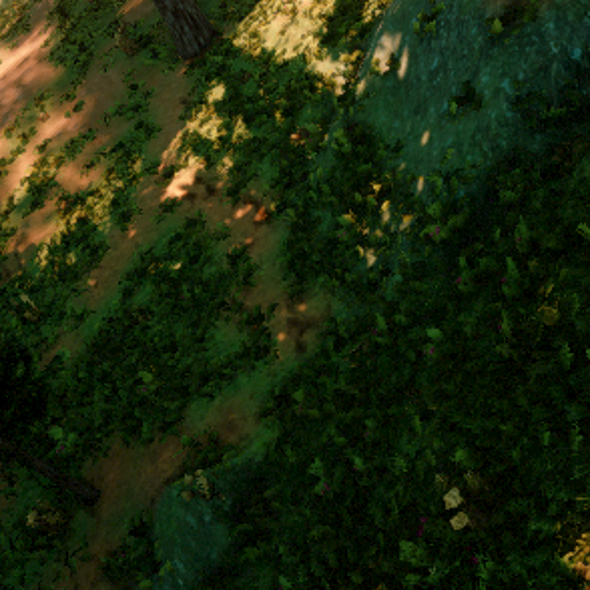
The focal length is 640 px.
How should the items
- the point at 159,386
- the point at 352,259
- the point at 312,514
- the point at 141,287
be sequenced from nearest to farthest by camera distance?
1. the point at 312,514
2. the point at 352,259
3. the point at 159,386
4. the point at 141,287

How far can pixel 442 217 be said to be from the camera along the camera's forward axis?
29.8ft

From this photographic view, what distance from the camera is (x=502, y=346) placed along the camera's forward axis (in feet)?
21.3

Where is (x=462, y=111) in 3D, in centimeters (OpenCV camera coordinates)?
(242, -257, 965)

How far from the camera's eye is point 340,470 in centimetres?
833

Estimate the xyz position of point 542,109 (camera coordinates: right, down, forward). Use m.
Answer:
(3.29, -2.39, 8.85)

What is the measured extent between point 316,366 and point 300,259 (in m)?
2.66

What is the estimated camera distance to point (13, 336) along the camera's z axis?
9.06 m

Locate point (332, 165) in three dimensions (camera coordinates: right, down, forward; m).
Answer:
(0.70, -2.33, 12.39)

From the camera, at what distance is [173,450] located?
10.4 metres

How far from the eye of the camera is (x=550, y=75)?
28.8ft

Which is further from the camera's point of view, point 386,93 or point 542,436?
point 386,93

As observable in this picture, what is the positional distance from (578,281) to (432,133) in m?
4.76

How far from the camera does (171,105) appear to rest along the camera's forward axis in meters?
19.0

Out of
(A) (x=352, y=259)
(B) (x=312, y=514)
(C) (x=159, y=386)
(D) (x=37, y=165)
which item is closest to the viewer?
(B) (x=312, y=514)

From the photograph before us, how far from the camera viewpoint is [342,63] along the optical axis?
13.6 m

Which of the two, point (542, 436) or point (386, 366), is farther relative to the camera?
point (386, 366)

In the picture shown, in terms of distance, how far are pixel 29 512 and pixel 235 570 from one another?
15.5 ft

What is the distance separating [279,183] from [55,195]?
830cm

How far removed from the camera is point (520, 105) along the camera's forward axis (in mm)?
8896

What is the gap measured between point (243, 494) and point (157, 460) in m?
2.06

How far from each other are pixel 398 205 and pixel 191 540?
6003mm
